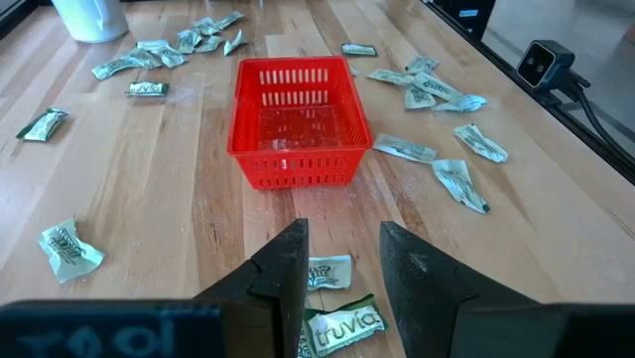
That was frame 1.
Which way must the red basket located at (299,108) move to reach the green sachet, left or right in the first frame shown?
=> left
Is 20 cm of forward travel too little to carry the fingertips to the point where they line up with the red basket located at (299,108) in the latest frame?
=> yes
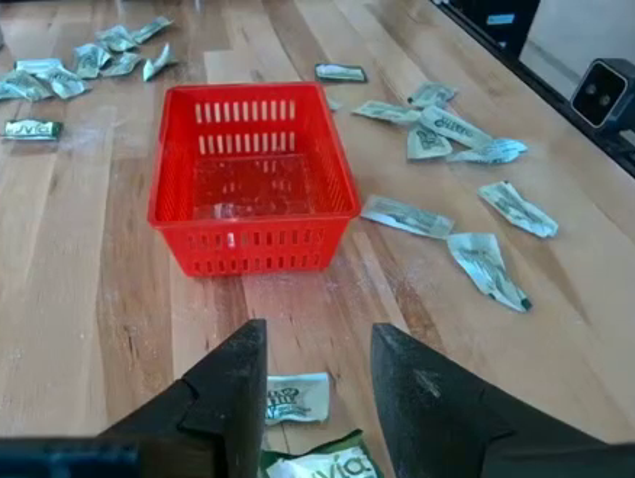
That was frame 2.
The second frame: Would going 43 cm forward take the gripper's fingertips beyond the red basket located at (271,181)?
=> yes
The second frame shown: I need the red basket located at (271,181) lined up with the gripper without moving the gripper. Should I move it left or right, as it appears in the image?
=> right
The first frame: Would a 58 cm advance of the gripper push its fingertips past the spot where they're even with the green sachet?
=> yes
